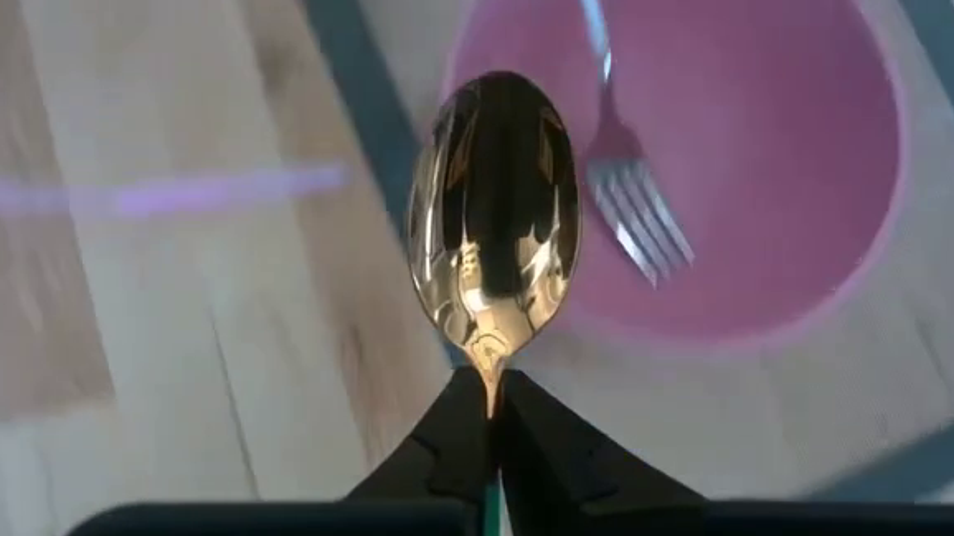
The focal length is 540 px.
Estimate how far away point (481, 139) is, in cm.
10.5
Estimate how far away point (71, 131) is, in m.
0.215
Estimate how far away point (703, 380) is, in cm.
22.8
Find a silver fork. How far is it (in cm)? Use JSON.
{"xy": [632, 197], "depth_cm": 22.5}
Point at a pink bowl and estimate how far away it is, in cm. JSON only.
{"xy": [736, 183], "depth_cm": 21.7}
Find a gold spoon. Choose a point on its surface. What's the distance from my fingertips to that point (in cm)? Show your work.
Where the fingertips would meet: at (492, 391), depth ≈ 10.9 cm
Gold spoon: at (492, 205), depth ≈ 10.4 cm
Ahead = object depth − fingertip depth = 10.4 − 10.9 = -0.5 cm
Right of the fingertips ≈ -0.1 cm
Down from the fingertips ≈ -3.7 cm
Distance = √(ahead² + right² + down²) = √((-0.5)² + (-0.1)² + (-3.7)²) = 3.7 cm
